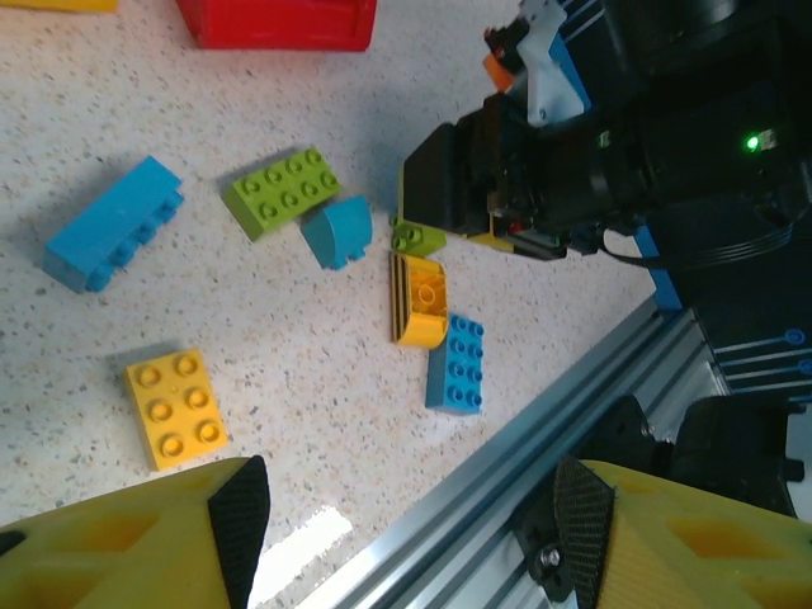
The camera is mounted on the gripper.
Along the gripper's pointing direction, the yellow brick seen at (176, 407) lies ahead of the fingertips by 10.5 centimeters.
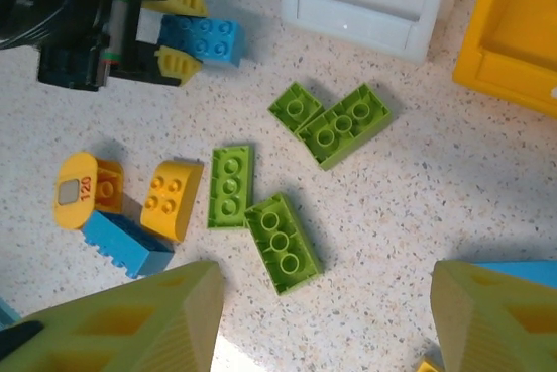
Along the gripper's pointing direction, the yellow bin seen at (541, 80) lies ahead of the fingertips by 16.5 centimeters.
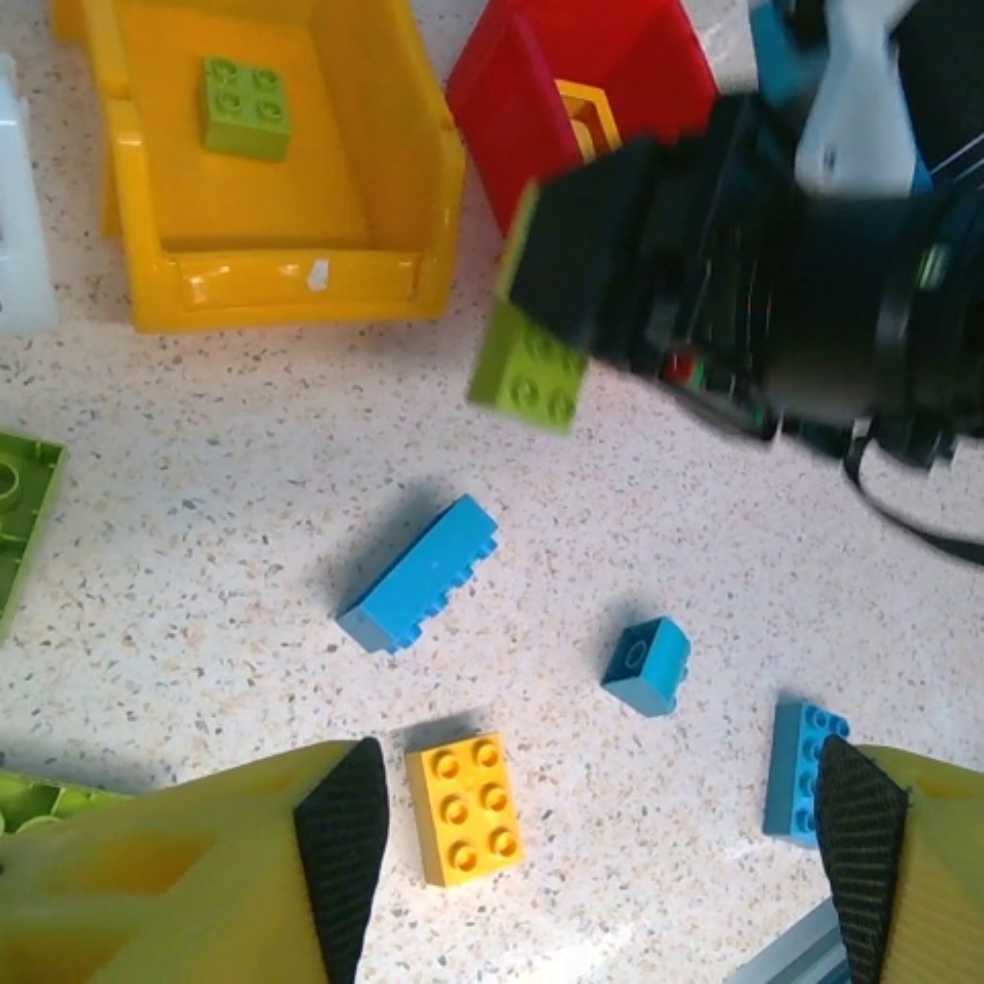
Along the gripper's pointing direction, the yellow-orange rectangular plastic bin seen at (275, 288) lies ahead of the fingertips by 22.7 centimeters.
